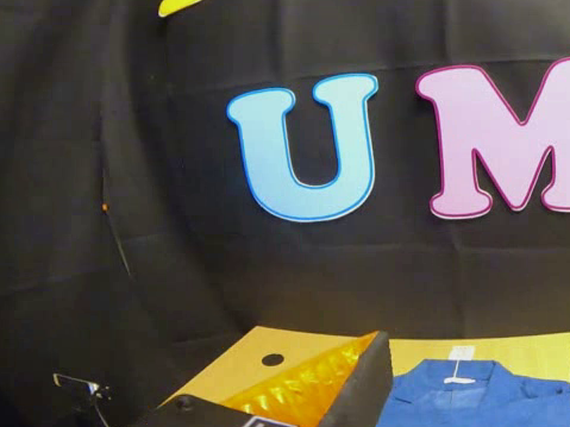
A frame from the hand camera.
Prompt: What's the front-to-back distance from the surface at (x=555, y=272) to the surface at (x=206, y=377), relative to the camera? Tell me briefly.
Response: 8.4 inches, approximately.

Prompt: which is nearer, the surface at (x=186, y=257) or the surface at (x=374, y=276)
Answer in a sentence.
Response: The surface at (x=374, y=276) is nearer the lens.

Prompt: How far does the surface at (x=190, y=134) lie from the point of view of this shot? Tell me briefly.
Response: Roughly 34.4 inches from the viewpoint.

